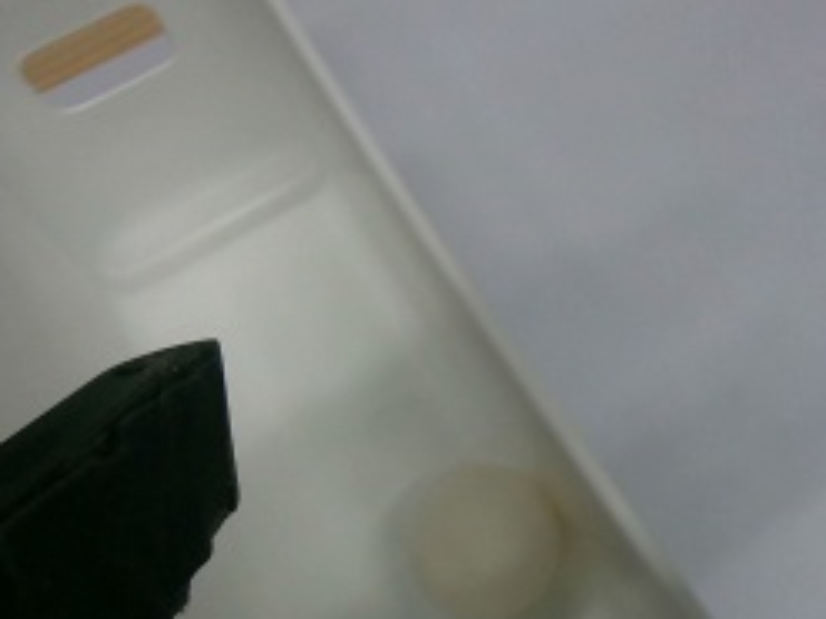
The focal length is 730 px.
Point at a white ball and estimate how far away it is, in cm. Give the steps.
Location: (483, 537)
Edges: (413, 519), (556, 566)
Apparent size = √((556 - 413)² + (566 - 519)²) = 151 px
Actual size ≈ 4.4 cm
Depth = focal length × actual size / apparent size = 730 × 4.4 / 151 = 21.3 cm
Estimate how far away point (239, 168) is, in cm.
25.9
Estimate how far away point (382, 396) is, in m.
0.231
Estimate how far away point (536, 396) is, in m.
0.130
